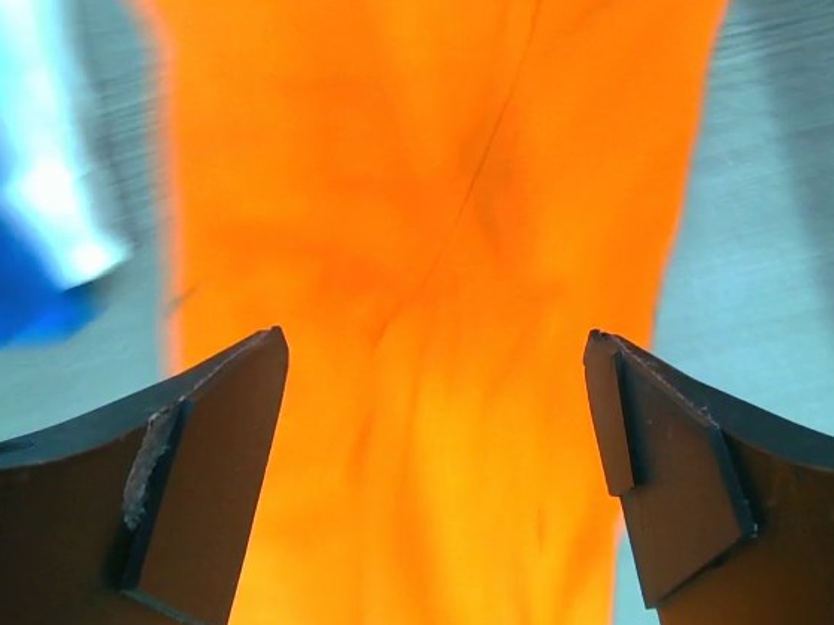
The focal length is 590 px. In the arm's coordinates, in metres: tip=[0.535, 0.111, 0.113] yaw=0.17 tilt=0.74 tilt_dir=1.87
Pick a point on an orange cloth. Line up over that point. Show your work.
Orange cloth: pixel (430, 118)
Spot straight below the gripper: (463, 293)
Error right in the picture ≈ -0.013 m
Error up in the picture ≈ 0.065 m
Picture right, in the arm's axes = (cos(yaw), sin(yaw)) = (cos(0.17), sin(0.17)) = (0.986, 0.169)
Picture up, in the arm's axes = (-sin(yaw), cos(yaw)) = (-0.169, 0.986)
Move = error right × picture right + error up × picture up = -0.013 × (0.986, 0.169) + 0.065 × (-0.169, 0.986) = (-0.024, 0.062) m
Goal = tip + move = (0.535, 0.111) + (-0.024, 0.062) = (0.511, 0.173) m
Distance to move = √((-0.024)² + 0.062²) = 0.066 m
Lined up to begin with (within 0.02 m)? 0.066 ≥ 0.02, so no
